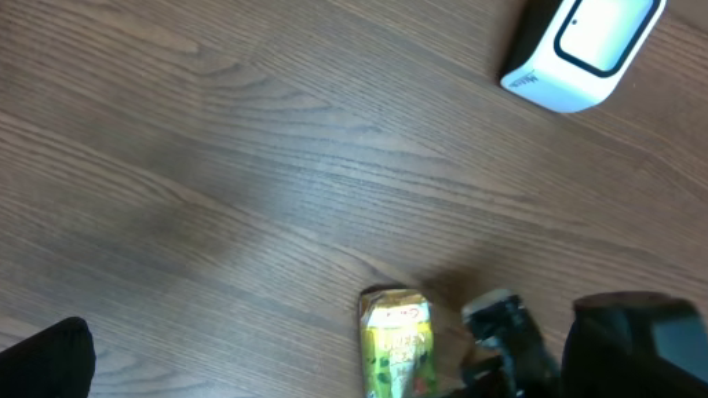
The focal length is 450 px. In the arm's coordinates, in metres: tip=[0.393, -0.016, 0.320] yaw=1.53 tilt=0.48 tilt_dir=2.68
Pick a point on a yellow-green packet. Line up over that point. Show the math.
Yellow-green packet: at (393, 309)
Going straight down, the gripper lands at: (245, 216)
Offset right in the picture ≈ 0.130 m
Offset up in the picture ≈ -0.082 m
Picture right, in the arm's axes = (cos(yaw), sin(yaw)) = (cos(1.53), sin(1.53)) = (0.041, 0.999)
Picture up, in the arm's axes = (-sin(yaw), cos(yaw)) = (-0.999, 0.041)
Move = offset right × picture right + offset up × picture up = 0.130 × (0.041, 0.999) + (-0.082) × (-0.999, 0.041) = (0.087, 0.127) m
Goal = tip + move = (0.393, -0.016) + (0.087, 0.127) = (0.480, 0.111) m
Length of the move = √(0.087² + 0.127²) = 0.154 m
Lined up before the move (within 0.02 m)? 0.154 ≥ 0.02, so no
